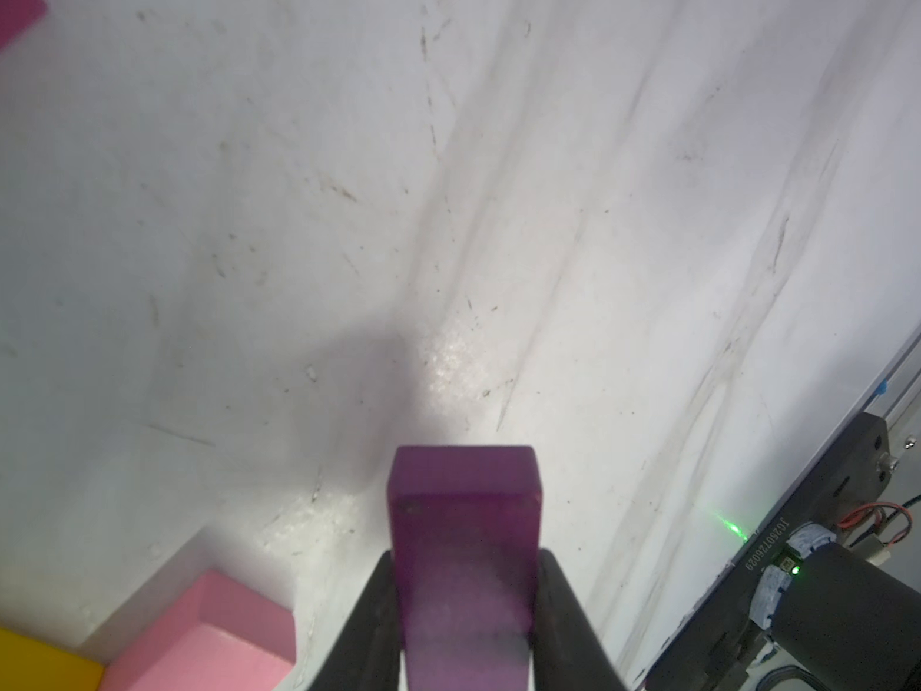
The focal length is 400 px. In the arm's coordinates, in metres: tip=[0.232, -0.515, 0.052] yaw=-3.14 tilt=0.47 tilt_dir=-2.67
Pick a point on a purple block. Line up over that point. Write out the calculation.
Purple block: at (465, 519)
Where the gripper would land: (470, 573)
Offset right in the image ≈ -0.007 m
Offset up in the image ≈ 0.025 m
Image right, in the arm's axes = (cos(yaw), sin(yaw)) = (cos(-3.14), sin(-3.14)) = (-1.000, -0.002)
Image up, in the arm's axes = (-sin(yaw), cos(yaw)) = (0.002, -1.000)
Move = offset right × image right + offset up × image up = -0.007 × (-1.000, -0.002) + 0.025 × (0.002, -1.000) = (0.007, -0.025) m
Goal = tip + move = (0.232, -0.515) + (0.007, -0.025) = (0.239, -0.540) m
Length of the move = √(0.007² + (-0.025)²) = 0.026 m
Lined up already (within 0.02 m)? 0.026 ≥ 0.02, so no
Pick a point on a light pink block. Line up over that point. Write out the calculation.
Light pink block: at (201, 648)
Where the gripper would land: (470, 573)
Offset right in the image ≈ -0.058 m
Offset up in the image ≈ -0.009 m
Image right, in the arm's axes = (cos(yaw), sin(yaw)) = (cos(-3.14), sin(-3.14)) = (-1.000, -0.002)
Image up, in the arm's axes = (-sin(yaw), cos(yaw)) = (0.002, -1.000)
Move = offset right × image right + offset up × image up = -0.058 × (-1.000, -0.002) + (-0.009) × (0.002, -1.000) = (0.058, 0.009) m
Goal = tip + move = (0.232, -0.515) + (0.058, 0.009) = (0.290, -0.506) m
Length of the move = √(0.058² + 0.009²) = 0.059 m
Lined up already (within 0.02 m)? 0.059 ≥ 0.02, so no
